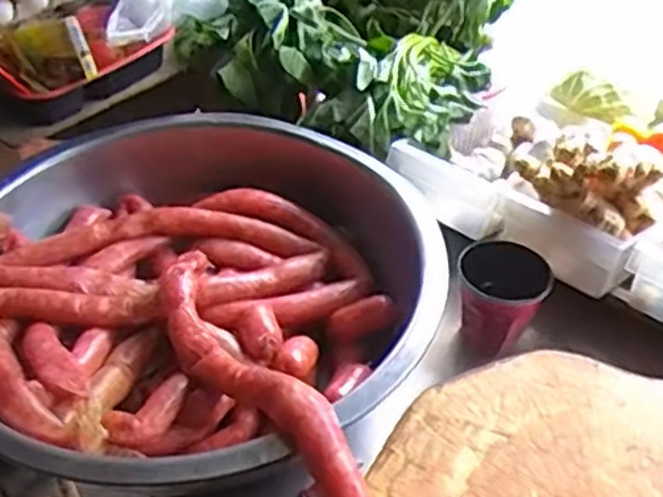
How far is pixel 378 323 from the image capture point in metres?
0.711

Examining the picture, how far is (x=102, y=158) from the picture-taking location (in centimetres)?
80.5

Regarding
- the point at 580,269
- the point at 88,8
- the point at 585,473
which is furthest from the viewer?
the point at 88,8

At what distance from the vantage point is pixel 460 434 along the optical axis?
1.845 ft

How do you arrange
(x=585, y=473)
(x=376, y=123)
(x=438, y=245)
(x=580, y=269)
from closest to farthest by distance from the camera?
(x=585, y=473) < (x=438, y=245) < (x=580, y=269) < (x=376, y=123)

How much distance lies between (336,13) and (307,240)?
0.329 metres

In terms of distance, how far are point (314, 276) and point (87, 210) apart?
0.832ft

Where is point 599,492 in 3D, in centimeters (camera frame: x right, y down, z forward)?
(18.3, 16.8, 53.0)

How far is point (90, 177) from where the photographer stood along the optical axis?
0.804 meters

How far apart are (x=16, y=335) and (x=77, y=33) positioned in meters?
0.303

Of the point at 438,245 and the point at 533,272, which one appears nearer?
the point at 438,245

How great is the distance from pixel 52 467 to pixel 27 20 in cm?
56.8

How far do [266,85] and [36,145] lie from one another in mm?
271

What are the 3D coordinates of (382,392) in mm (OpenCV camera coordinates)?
(37, 106, 555)

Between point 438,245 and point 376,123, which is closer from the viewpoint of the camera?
point 438,245

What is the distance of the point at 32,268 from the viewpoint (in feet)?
2.264

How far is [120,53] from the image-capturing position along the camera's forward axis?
0.829 meters

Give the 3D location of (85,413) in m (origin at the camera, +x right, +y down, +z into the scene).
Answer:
(-0.193, 0.129, 0.575)

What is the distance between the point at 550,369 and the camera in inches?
24.07

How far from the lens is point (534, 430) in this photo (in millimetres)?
568

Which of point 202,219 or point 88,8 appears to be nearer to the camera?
point 202,219

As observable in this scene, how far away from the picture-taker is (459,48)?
0.960 meters

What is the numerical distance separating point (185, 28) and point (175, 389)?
46.1 centimetres
